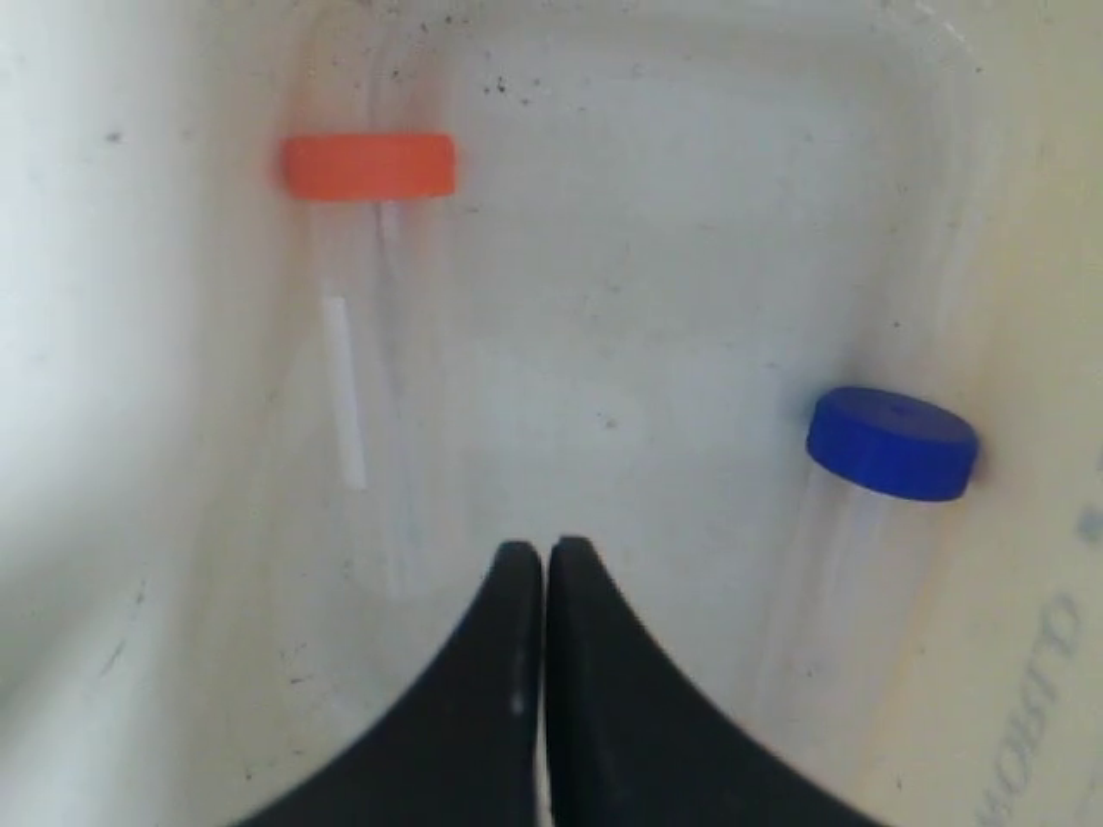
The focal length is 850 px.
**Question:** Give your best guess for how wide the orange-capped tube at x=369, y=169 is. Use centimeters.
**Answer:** About 1.3 cm, judging by the image.

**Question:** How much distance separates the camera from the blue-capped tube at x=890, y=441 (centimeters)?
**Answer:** That's 17.9 cm.

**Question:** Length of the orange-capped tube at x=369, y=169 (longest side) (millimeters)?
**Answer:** I'd say 37 mm.

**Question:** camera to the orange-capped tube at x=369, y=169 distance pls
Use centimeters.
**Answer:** Roughly 17.0 cm.

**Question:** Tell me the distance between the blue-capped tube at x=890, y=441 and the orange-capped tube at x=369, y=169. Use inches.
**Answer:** Around 4.8 in.

